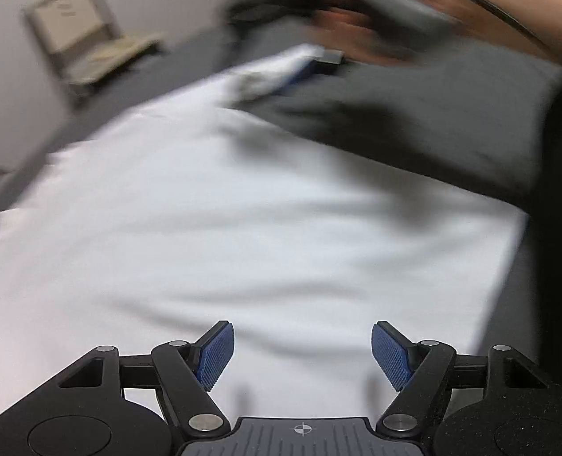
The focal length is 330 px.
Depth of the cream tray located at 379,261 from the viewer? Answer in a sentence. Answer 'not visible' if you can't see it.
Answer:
not visible
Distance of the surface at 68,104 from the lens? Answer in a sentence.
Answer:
It's 1469mm away.
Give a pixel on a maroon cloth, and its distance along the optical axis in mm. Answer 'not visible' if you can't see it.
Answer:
not visible
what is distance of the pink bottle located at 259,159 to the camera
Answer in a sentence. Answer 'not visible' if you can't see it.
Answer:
not visible
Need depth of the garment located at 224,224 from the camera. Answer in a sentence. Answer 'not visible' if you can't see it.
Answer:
It's about 256mm away.
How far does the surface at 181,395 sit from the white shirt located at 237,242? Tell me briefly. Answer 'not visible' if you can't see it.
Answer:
About 174mm.
